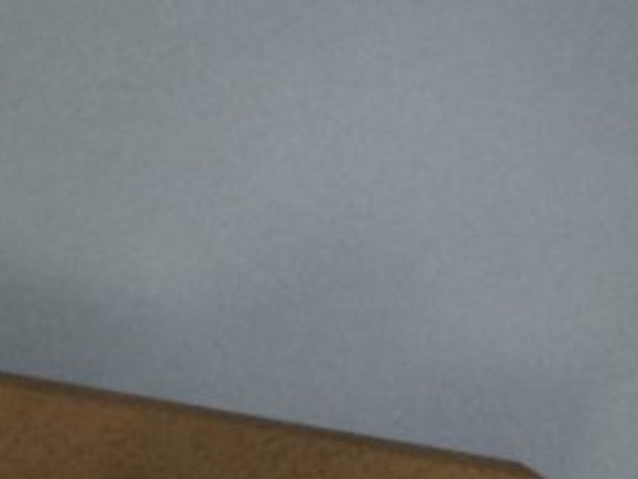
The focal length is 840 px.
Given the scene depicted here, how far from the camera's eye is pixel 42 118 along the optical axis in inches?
10.58

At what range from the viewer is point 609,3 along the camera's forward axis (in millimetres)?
289

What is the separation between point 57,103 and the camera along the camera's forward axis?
0.270 metres

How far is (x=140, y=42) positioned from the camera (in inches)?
10.75

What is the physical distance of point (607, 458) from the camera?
0.283 metres

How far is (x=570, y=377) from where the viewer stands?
0.927ft
